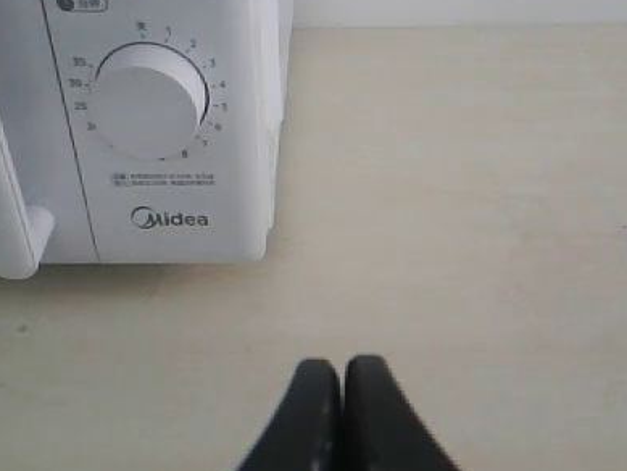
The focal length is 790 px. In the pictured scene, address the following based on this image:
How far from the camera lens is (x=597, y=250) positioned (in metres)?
0.425

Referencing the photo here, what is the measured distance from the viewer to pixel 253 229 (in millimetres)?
379

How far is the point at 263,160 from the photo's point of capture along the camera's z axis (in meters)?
0.364

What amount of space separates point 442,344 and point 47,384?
0.582 feet

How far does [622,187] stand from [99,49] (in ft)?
1.034

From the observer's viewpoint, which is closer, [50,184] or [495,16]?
[50,184]

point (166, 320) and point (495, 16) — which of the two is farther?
point (495, 16)

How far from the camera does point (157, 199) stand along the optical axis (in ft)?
1.198

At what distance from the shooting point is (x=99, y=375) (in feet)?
1.184

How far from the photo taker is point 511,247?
429 millimetres

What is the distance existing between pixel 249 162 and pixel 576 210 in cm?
20.7

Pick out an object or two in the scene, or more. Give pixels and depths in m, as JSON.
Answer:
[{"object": "knob panel", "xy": [153, 100], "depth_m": 0.317}]

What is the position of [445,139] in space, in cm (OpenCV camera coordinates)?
(8.8, -6.4, 52.3)

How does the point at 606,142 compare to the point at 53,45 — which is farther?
the point at 606,142

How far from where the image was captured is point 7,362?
0.369 metres

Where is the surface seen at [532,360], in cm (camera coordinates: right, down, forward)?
(10.0, 5.7, 36.2)

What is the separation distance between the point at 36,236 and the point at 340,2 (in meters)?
0.386

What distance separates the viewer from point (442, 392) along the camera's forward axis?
34.8cm
